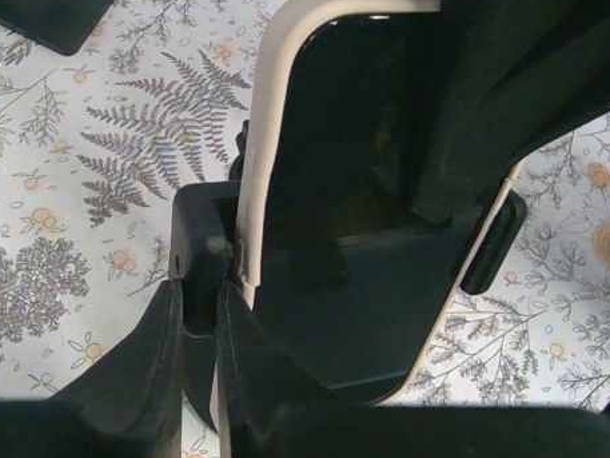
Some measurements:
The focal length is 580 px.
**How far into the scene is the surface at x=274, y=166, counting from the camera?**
The z-distance from the camera to the surface at x=274, y=166 is 12.6 centimetres.

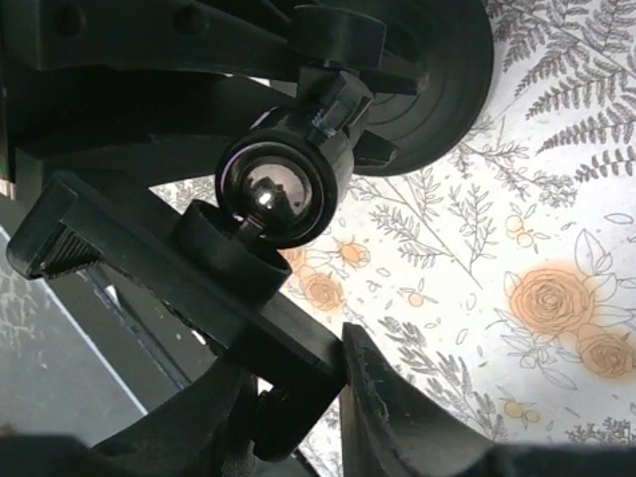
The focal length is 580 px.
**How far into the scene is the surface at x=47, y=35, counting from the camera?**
The z-distance from the camera to the surface at x=47, y=35 is 13.5 centimetres.

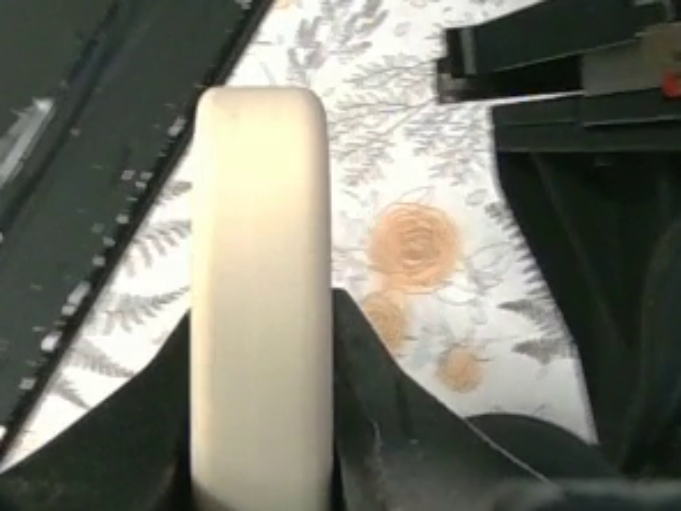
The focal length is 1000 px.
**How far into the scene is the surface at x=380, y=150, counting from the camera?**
The z-distance from the camera to the surface at x=380, y=150 is 45.8 centimetres.

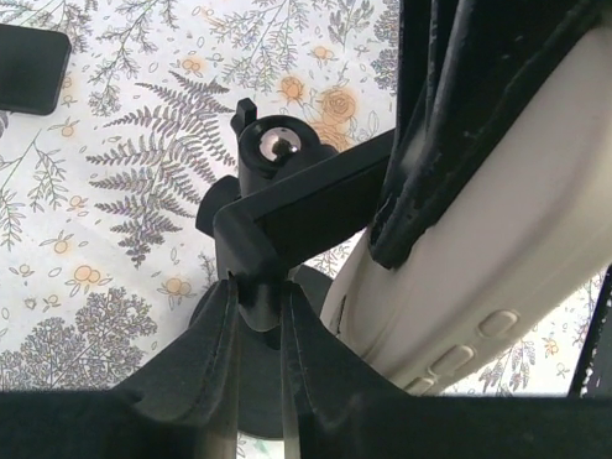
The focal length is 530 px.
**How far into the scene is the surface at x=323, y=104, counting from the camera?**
The z-distance from the camera to the surface at x=323, y=104 is 42.4 centimetres.

